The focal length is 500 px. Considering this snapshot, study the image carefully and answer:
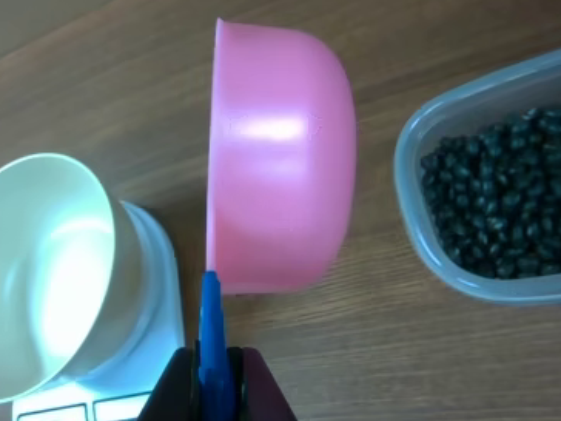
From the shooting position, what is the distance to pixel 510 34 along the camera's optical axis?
36.1cm

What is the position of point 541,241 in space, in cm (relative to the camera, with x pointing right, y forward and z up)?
(12.7, 26.3, -1.5)

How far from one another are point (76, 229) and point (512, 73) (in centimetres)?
31.5

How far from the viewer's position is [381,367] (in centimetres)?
32.2

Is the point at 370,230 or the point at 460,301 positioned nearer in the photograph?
the point at 460,301

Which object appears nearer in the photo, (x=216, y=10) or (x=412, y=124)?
(x=412, y=124)

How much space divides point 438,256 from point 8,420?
36.7 centimetres

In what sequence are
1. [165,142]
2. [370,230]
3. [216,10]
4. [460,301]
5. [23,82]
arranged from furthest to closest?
[23,82] > [216,10] > [165,142] > [370,230] > [460,301]

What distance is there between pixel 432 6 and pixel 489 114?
137 mm

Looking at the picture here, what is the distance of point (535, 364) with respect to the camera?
11.72 inches

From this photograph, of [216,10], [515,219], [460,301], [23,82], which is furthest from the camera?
[23,82]

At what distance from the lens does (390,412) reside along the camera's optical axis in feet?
1.026

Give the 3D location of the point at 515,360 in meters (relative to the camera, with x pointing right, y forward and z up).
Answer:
(0.131, 0.302, -0.084)

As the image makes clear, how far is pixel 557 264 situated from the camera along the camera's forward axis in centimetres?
25.9

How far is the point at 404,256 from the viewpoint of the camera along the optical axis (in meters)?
0.338

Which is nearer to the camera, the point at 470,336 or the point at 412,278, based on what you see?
the point at 470,336

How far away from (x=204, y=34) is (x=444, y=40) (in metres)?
0.211

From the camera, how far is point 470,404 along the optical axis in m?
0.302

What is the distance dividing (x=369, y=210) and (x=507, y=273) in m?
0.108

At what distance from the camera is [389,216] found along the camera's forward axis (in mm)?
350

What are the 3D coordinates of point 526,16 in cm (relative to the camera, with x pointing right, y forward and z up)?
(16.9, 36.2, 13.5)

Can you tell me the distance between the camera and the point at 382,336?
1.073 ft

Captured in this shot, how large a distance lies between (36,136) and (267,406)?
504 millimetres
